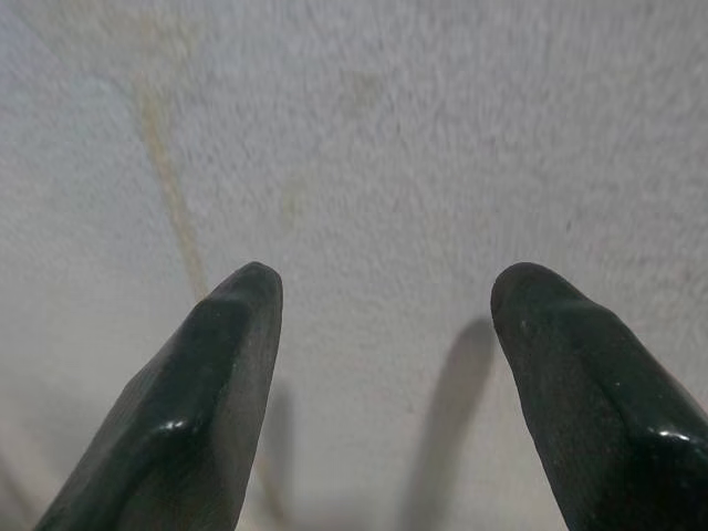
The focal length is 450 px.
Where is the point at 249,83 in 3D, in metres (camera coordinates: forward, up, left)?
(0.109, 0.043, 0.026)

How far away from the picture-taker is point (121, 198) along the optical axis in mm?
151

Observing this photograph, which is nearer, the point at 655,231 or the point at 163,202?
the point at 655,231

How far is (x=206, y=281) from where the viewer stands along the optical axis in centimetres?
16.3

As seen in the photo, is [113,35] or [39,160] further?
[39,160]

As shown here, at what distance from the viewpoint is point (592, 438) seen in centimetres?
6.4

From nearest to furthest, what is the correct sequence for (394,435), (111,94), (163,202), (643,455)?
(643,455) < (111,94) < (163,202) < (394,435)

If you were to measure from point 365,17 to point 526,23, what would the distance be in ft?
0.10

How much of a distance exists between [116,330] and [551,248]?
19.1 centimetres

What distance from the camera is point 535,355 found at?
8.1 centimetres

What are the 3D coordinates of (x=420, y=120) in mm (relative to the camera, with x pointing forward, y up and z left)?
(101, 32, -15)

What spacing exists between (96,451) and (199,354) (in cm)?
1.7

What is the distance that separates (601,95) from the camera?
0.285 feet

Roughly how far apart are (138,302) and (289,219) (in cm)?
9.5

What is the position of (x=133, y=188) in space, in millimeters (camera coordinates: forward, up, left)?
(146, 23, 72)

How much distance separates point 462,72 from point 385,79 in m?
0.02

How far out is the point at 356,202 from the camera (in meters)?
0.12

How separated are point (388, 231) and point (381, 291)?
0.02 meters

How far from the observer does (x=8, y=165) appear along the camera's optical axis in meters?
0.16

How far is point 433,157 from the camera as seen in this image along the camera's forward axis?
0.345ft

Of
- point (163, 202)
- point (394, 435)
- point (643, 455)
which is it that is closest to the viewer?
point (643, 455)

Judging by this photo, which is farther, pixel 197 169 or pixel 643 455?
pixel 197 169

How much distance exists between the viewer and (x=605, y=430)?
61 mm
